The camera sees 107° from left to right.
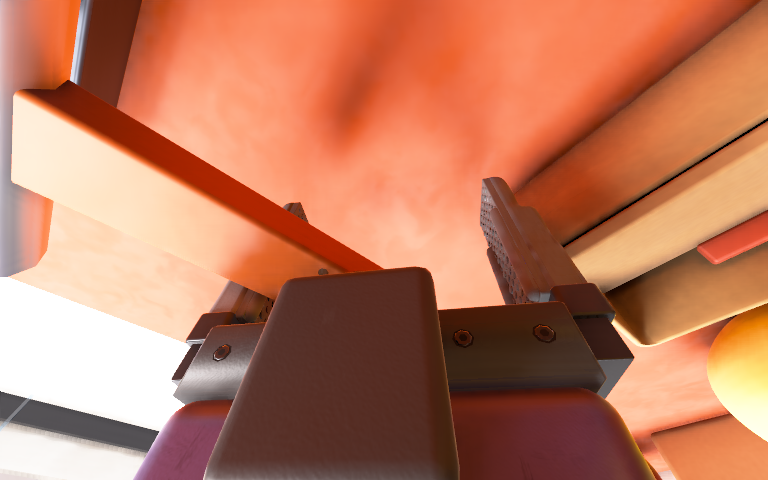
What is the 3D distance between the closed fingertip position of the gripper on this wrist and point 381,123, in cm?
5.4

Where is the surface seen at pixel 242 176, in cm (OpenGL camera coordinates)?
(-9.4, 4.2, -18.9)

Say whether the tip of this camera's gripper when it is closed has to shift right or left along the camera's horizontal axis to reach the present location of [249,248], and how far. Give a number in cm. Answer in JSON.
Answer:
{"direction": "left", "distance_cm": 4.6}

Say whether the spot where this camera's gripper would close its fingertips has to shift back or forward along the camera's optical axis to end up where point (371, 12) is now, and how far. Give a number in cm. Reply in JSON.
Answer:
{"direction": "back", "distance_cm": 2.2}

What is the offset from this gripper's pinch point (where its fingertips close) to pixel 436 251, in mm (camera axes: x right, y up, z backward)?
(37, -24, -67)

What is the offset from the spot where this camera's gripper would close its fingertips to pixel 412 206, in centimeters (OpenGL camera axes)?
(1.6, 0.8, -4.2)

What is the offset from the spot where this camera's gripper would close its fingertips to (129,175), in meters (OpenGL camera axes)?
(-0.070, 0.001, 0.084)

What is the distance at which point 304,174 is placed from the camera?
0.19 metres

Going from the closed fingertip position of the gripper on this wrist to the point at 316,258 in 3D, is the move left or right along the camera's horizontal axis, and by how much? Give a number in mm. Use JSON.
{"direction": "left", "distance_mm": 26}

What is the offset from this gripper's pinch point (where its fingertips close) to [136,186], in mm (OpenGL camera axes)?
(-70, -1, 82)

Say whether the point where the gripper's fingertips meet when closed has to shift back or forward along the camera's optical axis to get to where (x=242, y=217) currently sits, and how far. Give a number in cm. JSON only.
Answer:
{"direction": "back", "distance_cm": 7.5}

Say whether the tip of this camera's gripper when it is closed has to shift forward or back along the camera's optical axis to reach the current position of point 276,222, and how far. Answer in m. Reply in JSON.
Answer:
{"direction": "back", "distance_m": 0.069}

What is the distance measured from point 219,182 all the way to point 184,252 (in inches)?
1.05

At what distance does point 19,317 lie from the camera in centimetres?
159.5

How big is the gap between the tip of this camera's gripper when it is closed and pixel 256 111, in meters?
0.10

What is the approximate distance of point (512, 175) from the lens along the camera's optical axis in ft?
0.60

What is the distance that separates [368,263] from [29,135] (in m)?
0.09

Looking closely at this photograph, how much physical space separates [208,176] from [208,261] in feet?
0.09

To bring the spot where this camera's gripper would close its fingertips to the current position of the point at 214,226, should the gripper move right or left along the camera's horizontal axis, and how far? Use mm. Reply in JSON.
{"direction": "left", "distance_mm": 54}

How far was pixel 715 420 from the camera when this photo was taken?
0.39 meters
